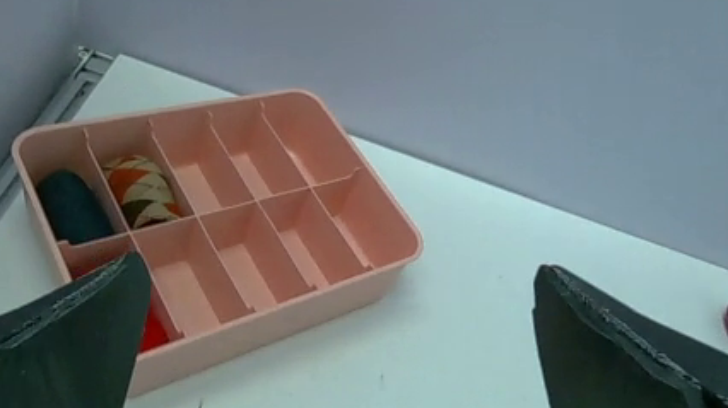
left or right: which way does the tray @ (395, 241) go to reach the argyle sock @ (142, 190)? Left.
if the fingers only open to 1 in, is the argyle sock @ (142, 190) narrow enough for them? Nope.
